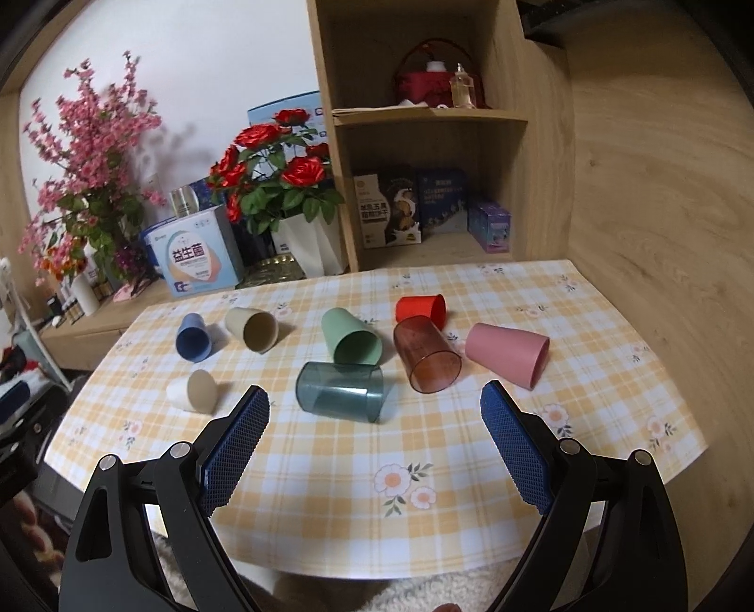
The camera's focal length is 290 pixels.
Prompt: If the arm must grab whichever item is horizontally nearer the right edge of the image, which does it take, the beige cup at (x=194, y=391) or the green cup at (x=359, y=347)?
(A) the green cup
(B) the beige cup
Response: (A)

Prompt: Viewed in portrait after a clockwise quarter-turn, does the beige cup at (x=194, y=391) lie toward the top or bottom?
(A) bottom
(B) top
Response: (B)

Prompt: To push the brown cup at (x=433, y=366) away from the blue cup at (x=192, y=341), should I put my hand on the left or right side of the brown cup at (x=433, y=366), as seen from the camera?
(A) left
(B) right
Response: (A)

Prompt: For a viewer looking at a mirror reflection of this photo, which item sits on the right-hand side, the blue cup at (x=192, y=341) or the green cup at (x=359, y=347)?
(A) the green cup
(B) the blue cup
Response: (B)

